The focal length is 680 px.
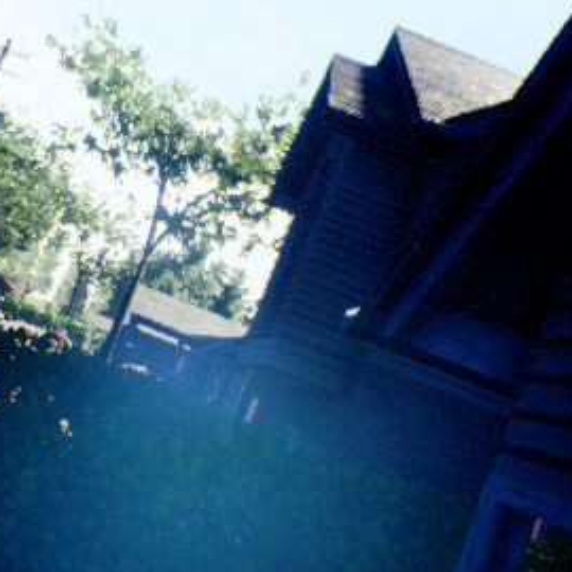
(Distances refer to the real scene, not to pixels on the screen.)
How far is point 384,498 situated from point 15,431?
3270 mm

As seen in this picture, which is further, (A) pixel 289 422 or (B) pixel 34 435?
(A) pixel 289 422

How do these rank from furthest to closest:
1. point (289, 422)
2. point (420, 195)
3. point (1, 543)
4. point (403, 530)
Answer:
point (289, 422) → point (420, 195) → point (403, 530) → point (1, 543)

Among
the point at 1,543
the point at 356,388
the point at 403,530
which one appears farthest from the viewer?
the point at 356,388

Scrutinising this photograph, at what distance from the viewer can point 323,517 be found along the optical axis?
5.90 meters

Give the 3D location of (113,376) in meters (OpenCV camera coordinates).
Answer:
(-1.64, 0.84, 6.15)

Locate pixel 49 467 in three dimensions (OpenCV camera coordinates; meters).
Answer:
(-2.00, 1.52, 5.44)

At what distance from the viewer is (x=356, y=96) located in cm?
1099

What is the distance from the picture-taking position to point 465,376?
12.5 feet

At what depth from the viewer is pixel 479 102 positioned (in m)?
12.3

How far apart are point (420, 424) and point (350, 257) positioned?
257 centimetres

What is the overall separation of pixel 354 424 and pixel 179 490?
14.0ft

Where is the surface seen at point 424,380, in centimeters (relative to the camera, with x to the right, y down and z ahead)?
(182, 131, 983)

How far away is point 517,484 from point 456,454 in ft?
23.4

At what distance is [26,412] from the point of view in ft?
18.0

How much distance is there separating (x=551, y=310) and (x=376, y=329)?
0.83 meters

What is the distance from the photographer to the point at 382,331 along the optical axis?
363 cm

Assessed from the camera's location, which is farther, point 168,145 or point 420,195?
point 168,145

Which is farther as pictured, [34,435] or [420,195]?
[420,195]

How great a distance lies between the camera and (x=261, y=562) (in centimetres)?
566

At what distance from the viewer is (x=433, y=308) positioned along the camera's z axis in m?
3.33

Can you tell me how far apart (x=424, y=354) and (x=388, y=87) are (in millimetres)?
9385

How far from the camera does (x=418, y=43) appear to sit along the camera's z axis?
15213 millimetres
